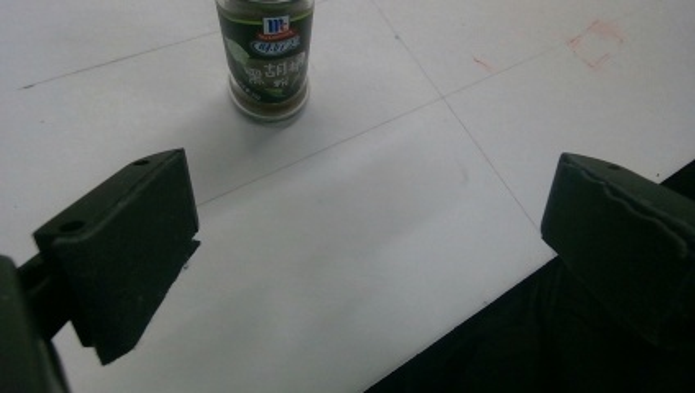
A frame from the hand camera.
I'm wondering how far point (274, 279) is from point (620, 149). Give it in metres. No need to be exact. Reply in plain English.
=> roughly 0.22 m
If you measured straight from point (567, 53) to point (358, 321) with a ruler, what would you get, in metres? No need to be exact. Reply in plain English.
=> About 0.23 m, straight-line.
Find which of point (505, 133) and point (397, 308) lies farther from the camera. Reply in plain English.
=> Looks like point (505, 133).
ok so point (358, 321) and point (620, 149), which one is further away from the camera in this shot
Reply in plain English.
=> I think point (620, 149).
In this image, which is closer: point (333, 190) or point (567, 53)? Reply in plain English.
=> Point (333, 190) is closer.
